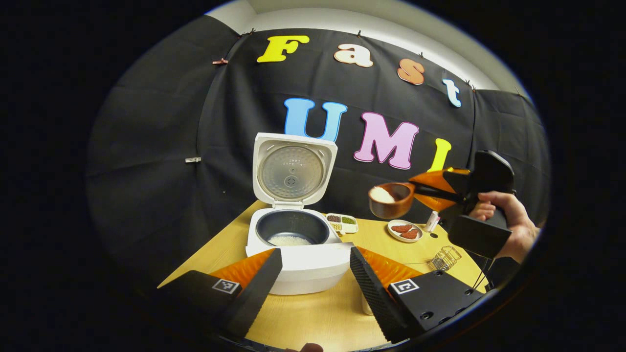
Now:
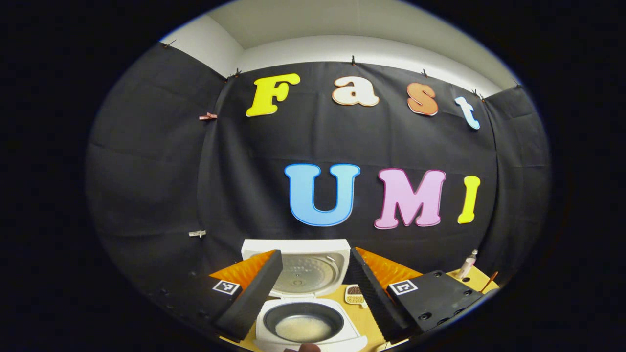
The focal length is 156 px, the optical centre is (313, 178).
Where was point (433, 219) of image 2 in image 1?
[404, 163]
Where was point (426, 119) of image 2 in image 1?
[411, 86]
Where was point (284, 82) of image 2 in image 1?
[295, 40]
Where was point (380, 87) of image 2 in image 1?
[376, 56]
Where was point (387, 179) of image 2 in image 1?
[368, 119]
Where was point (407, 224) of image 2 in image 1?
[381, 161]
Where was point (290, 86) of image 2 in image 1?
[300, 44]
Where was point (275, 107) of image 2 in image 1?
[283, 57]
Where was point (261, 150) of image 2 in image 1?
[266, 87]
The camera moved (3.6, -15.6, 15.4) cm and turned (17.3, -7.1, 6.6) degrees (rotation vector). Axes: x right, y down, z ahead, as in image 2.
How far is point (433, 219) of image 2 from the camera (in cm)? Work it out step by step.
Match in image 1: (404, 163)
Lens distortion: too large to triangulate
Depth by eye ≈ 57.0 cm
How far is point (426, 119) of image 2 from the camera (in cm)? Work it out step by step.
Match in image 1: (411, 86)
Lens distortion: too large to triangulate
Depth by eye ≈ 61.0 cm
